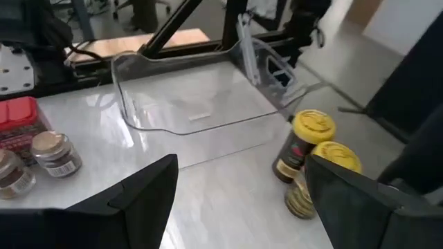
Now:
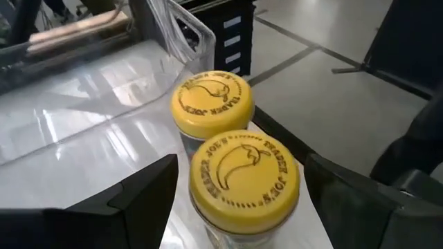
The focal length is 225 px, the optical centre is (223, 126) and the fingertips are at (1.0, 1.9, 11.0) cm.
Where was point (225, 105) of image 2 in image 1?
[325, 129]
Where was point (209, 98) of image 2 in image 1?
[316, 124]
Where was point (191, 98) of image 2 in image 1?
[307, 122]
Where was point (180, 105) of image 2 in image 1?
[302, 124]
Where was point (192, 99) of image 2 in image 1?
[308, 122]
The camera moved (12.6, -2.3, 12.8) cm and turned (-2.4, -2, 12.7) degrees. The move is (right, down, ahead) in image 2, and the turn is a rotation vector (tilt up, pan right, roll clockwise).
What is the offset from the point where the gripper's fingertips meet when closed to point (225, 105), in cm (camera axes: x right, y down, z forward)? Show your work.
In image 1: (325, 129)
Lens distortion: small
With the camera's turn undone = (325, 129) rotated by (2.4, 2, -12.7) degrees = (332, 96)
Shift in x = 332 - 225 = 107 px
Pixels from centre = 332 - 223 = 109 px
Depth = (focal length * move right - pixels from centre * move ahead) / shift = (225 * 12.6 - 109 * 12.8) / 107 = (2835 - 1395.2) / 107 = 1439.8 / 107 = 13.5 cm
Right of the camera = (x - centre x) * depth / focal length = (225 - 223) * 13.5 / 225 = 0.1 cm
Down from the camera = (y - centre y) * depth / focal length = (105 - 126) * 13.5 / 225 = -1.3 cm
Offset = (right, down, depth) - fingertips = (0.1, -1.3, 13.5) - (1.0, 1.9, 11.0) = (-0.9, -3.2, 2.5) cm
Between the fingers? no
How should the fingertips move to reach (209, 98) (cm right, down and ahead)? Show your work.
In image 1: (316, 124)
Lens distortion: small
With the camera's turn undone = (316, 124) rotated by (2.4, 2, -12.7) degrees = (322, 93)
Shift in x = 322 - 209 = 113 px
Pixels from centre = 322 - 223 = 99 px
Depth = (focal length * move right - pixels from centre * move ahead) / shift = (225 * 12.6 - 99 * 12.8) / 113 = (2835 - 1267.2) / 113 = 1567.8 / 113 = 13.9 cm
Right of the camera = (x - centre x) * depth / focal length = (209 - 223) * 13.9 / 225 = -0.9 cm
Down from the camera = (y - centre y) * depth / focal length = (98 - 126) * 13.9 / 225 = -1.7 cm
Offset = (right, down, depth) - fingertips = (-0.9, -1.7, 13.9) - (1.0, 1.9, 11.0) = (-1.9, -3.6, 2.9) cm
Between the fingers? no
